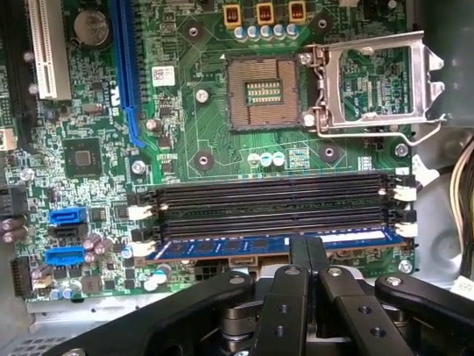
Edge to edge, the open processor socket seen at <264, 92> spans 40 mm.
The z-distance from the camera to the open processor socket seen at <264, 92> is 203 mm.
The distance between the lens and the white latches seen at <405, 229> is 194 mm.
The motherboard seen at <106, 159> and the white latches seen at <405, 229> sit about 179 mm from each other.
